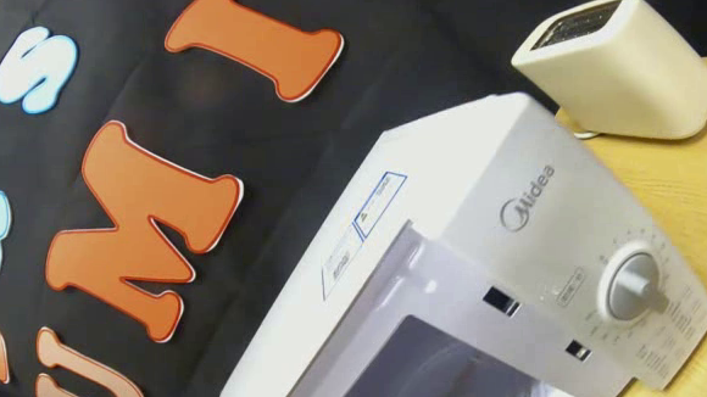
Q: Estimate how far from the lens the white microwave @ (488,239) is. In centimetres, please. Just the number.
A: 16.3
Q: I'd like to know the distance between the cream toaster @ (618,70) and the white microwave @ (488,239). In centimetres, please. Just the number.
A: 29.3
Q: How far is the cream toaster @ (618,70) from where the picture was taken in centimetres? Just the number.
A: 29.7
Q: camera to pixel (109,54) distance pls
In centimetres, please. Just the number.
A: 59.8
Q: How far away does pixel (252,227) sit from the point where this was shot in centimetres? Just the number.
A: 65.0
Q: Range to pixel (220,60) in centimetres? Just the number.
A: 62.5
